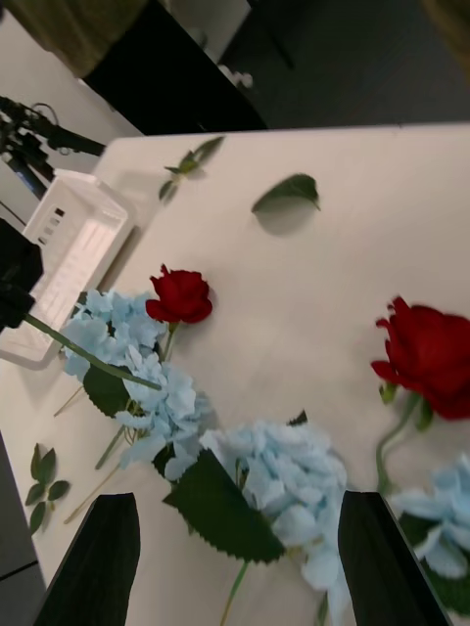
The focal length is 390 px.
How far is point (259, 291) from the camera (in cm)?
47.4
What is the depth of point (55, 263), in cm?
91.3
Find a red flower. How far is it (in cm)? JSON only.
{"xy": [180, 294], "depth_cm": 49.7}
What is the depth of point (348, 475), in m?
0.32
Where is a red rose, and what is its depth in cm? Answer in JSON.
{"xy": [433, 355], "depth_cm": 26.3}
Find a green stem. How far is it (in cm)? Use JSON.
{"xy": [384, 485], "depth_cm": 30.3}
